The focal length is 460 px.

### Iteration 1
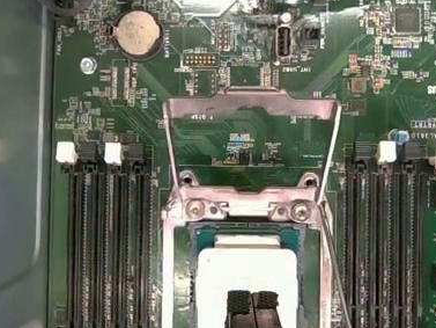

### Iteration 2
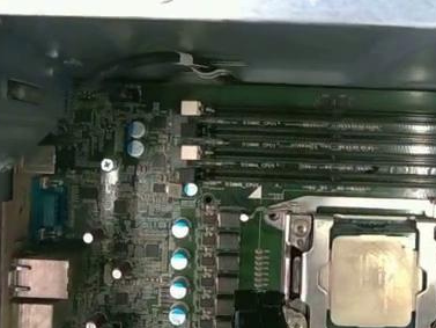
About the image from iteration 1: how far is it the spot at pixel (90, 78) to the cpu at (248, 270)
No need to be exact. 4 inches
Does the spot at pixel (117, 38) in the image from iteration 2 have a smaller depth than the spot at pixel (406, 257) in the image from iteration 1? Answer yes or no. yes
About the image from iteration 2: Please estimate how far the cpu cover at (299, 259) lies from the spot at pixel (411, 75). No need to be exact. 4 inches
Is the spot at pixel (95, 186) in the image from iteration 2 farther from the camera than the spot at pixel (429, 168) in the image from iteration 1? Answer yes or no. yes
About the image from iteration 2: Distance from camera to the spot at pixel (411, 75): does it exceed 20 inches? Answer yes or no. no
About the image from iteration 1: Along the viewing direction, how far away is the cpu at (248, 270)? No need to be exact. 8 inches
